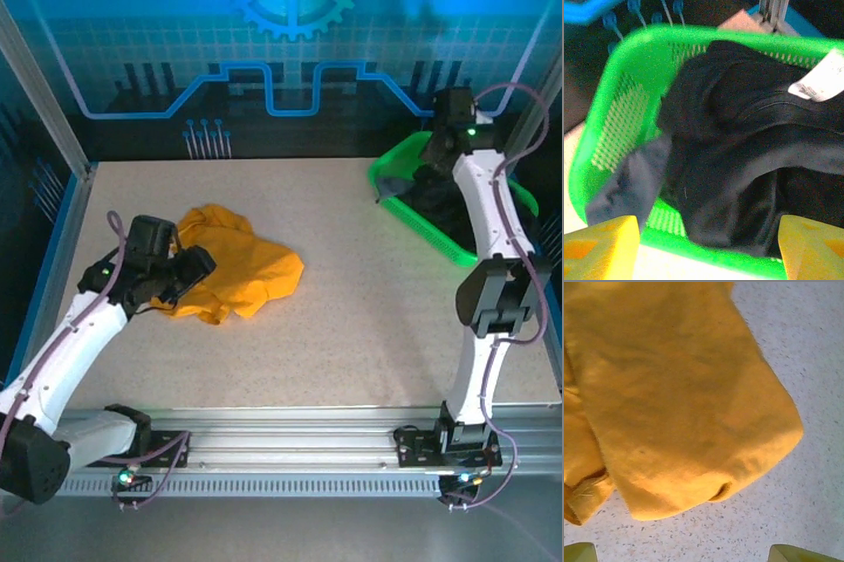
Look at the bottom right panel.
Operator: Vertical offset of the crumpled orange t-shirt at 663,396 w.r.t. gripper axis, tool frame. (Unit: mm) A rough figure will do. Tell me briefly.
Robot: Shift 3mm up to line up.
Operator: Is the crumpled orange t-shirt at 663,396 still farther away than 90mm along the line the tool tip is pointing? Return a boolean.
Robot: True
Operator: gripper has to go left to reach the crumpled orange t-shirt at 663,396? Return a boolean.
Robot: True
